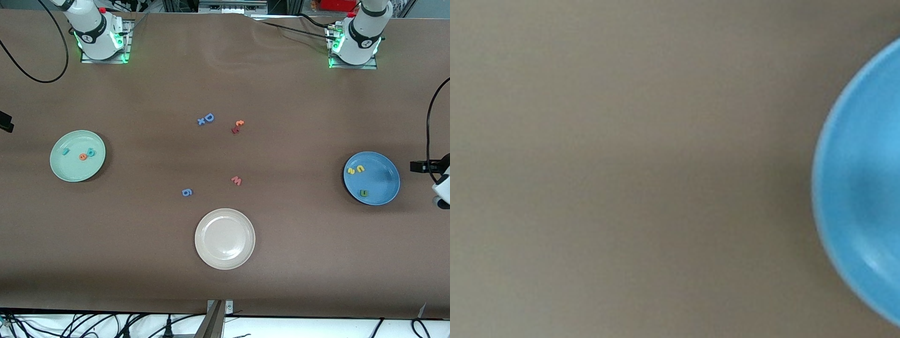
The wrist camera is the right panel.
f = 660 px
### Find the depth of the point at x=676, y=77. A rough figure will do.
Roughly 0.37 metres

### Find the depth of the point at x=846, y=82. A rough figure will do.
Roughly 0.34 metres

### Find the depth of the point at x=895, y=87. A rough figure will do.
Roughly 0.32 metres

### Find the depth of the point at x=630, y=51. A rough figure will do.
Roughly 0.38 metres

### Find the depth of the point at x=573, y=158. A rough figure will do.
Roughly 0.42 metres

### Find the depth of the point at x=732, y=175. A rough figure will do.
Roughly 0.39 metres

